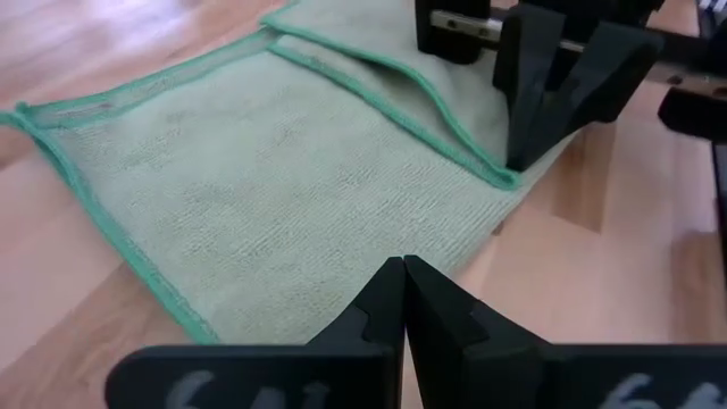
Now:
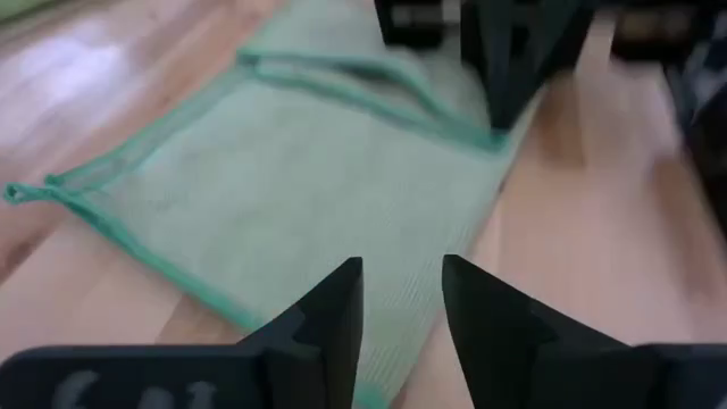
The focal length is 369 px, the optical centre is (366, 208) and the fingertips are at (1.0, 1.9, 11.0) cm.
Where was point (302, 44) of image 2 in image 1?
[328, 28]
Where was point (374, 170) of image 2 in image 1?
[364, 176]
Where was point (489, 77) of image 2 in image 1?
[515, 107]
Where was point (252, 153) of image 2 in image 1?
[241, 128]
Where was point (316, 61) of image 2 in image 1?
[337, 48]
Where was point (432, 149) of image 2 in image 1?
[435, 167]
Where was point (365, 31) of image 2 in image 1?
[398, 30]
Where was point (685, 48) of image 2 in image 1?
out of view
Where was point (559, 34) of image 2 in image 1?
[604, 78]
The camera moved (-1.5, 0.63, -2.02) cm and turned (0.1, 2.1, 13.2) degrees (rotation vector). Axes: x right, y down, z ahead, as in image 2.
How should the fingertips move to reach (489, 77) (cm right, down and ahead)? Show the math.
Same point in image 1: (515, 107)
Lens distortion: small
Corrected for the turn = (515, 107) rotated by (-0.1, -2.1, -13.2) degrees = (473, 80)
Disparity in x = 473 - 489 = -16 px
Pixels from centre = 473 - 366 = 107 px
Depth = (focal length × move right - pixels from centre × move ahead) / disparity = (369 × (-1.5) - 107 × (-2.02)) / (-16) = (-553.5 - (-216.14)) / (-16) = -337.36 / (-16) = 21.1 cm
Right of the camera = (x - centre x) × depth / focal length = (489 - 366) × 21.1 / 369 = 7.0 cm
Down from the camera = (y - centre y) × depth / focal length = (77 - 208) × 21.1 / 369 = -7.5 cm
Offset = (right, down, depth) - fingertips = (7.0, -7.5, 21.1) - (1.0, 1.9, 11.0) = (6.0, -9.4, 10.1) cm
Would the fingertips close on that exact spot? no
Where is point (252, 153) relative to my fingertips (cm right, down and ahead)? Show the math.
Same point in image 1: (241, 128)
Lens distortion: small
Corrected for the turn = (241, 128) rotated by (-0.1, -2.1, -13.2) degrees = (211, 160)
Disparity in x = 211 - 252 = -41 px
Pixels from centre = 211 - 366 = -155 px
Depth = (focal length × move right - pixels from centre × move ahead) / disparity = (369 × (-1.5) - (-155) × (-2.02)) / (-41) = (-553.5 - 313.1) / (-41) = -866.6 / (-41) = 21.1 cm
Right of the camera = (x - centre x) × depth / focal length = (252 - 366) × 21.1 / 369 = -6.5 cm
Down from the camera = (y - centre y) × depth / focal length = (153 - 208) × 21.1 / 369 = -3.1 cm
Offset = (right, down, depth) - fingertips = (-6.5, -3.1, 21.1) - (1.0, 1.9, 11.0) = (-7.5, -5.0, 10.1) cm
Would the fingertips close on that exact spot? no
